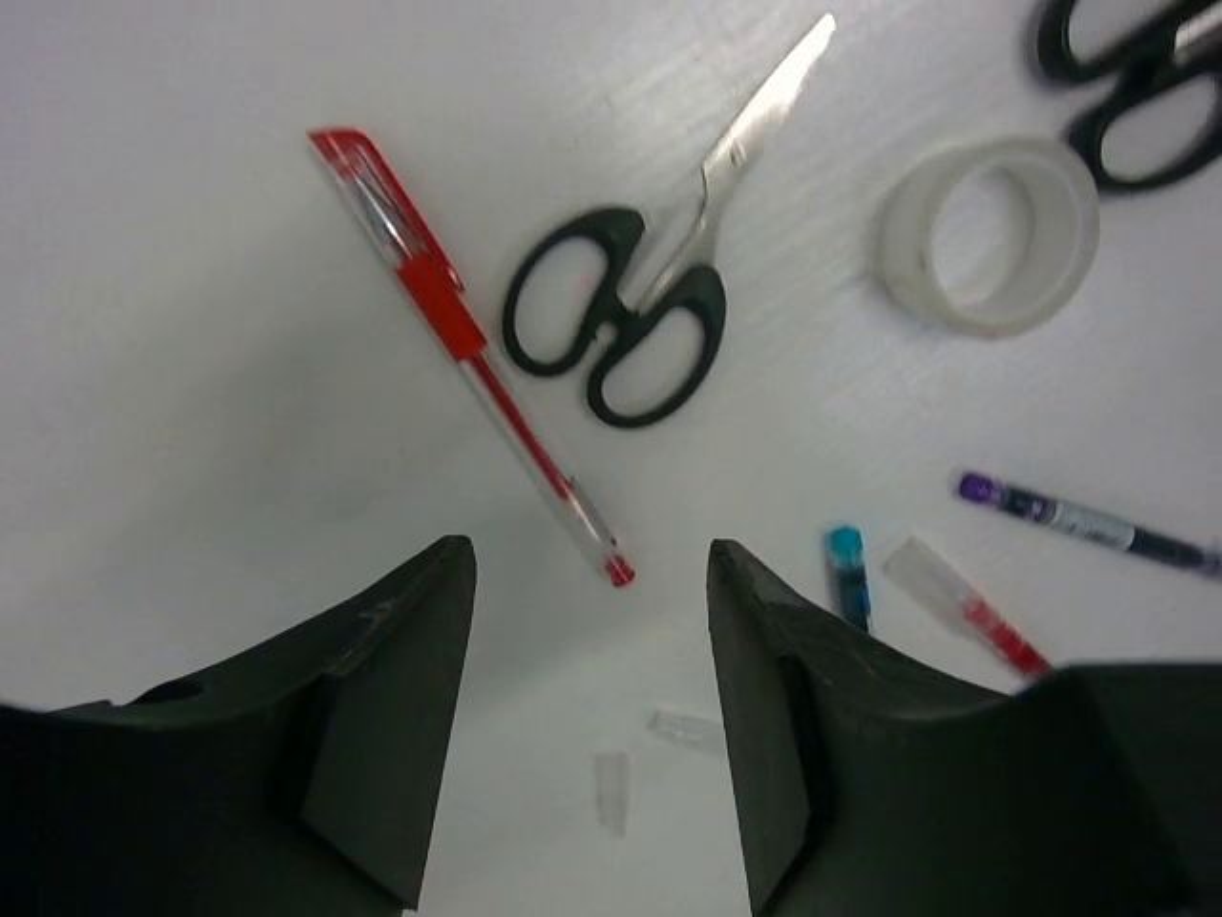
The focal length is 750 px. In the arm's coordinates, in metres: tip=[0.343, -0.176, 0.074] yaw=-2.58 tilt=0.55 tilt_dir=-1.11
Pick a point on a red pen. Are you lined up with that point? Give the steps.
Red pen: at (375, 195)
Spot straight below the gripper: (581, 443)
Offset right in the image ≈ -0.051 m
Offset up in the image ≈ 0.069 m
Image right, in the arm's axes = (cos(yaw), sin(yaw)) = (cos(-2.58), sin(-2.58)) = (-0.846, -0.533)
Image up, in the arm's axes = (-sin(yaw), cos(yaw)) = (0.533, -0.846)
Move = offset right · image right + offset up · image up = -0.051 · (-0.846, -0.533) + 0.069 · (0.533, -0.846) = (0.080, -0.031) m
Target = tip + move = (0.343, -0.176) + (0.080, -0.031) = (0.423, -0.207) m
Length of the move = √(0.080² + (-0.031)²) = 0.086 m
Lined up (within 0.02 m)? 0.086 ≥ 0.02, so no
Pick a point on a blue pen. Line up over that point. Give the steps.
Blue pen: at (846, 549)
Spot straight below the gripper: (581, 443)
Offset right in the image ≈ 0.082 m
Offset up in the image ≈ -0.035 m
Image right, in the arm's axes = (cos(yaw), sin(yaw)) = (cos(-2.58), sin(-2.58)) = (-0.846, -0.533)
Image up, in the arm's axes = (-sin(yaw), cos(yaw)) = (0.533, -0.846)
Move = offset right · image right + offset up · image up = 0.082 · (-0.846, -0.533) + (-0.035) · (0.533, -0.846) = (-0.088, -0.014) m
Target = tip + move = (0.343, -0.176) + (-0.088, -0.014) = (0.255, -0.190) m
Length of the move = √((-0.088)² + (-0.014)²) = 0.089 m
Lined up before the move (within 0.02 m)? 0.089 ≥ 0.02, so no
